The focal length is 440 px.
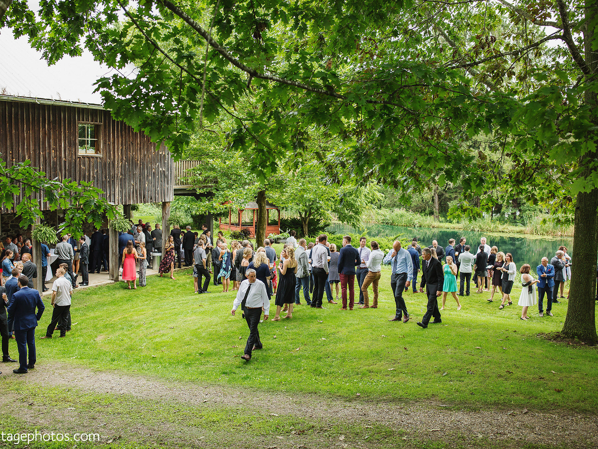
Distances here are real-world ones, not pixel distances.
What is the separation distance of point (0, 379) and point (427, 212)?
46.1 m

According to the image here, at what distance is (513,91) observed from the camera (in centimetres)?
872

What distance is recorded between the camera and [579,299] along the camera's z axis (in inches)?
353

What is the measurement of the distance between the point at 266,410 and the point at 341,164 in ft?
15.6

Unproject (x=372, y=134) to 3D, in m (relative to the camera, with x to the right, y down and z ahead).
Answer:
(1.04, -1.28, 6.25)

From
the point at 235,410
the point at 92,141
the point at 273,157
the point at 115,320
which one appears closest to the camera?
the point at 273,157

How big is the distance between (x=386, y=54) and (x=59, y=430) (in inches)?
322

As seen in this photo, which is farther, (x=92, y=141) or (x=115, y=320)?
(x=92, y=141)

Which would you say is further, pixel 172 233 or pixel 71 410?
pixel 172 233

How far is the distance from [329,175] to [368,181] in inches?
36.6

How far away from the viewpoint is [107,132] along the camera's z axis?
14.9 m

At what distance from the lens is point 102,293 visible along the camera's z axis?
14.5 m

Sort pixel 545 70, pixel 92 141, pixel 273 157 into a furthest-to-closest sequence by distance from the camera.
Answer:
pixel 92 141
pixel 545 70
pixel 273 157

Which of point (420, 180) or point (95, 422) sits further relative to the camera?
point (420, 180)

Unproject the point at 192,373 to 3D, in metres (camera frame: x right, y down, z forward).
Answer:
(-1.96, 2.74, 7.98)

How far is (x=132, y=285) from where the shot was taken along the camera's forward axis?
15578 mm

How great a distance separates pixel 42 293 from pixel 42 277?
0.50m

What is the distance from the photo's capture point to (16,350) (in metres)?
9.53

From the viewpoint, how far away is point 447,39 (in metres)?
9.90

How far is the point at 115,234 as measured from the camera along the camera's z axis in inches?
618

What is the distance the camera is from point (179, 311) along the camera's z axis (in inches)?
483

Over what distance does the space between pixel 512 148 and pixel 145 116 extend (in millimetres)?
7547

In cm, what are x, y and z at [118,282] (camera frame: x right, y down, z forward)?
(-658, 211, 1575)
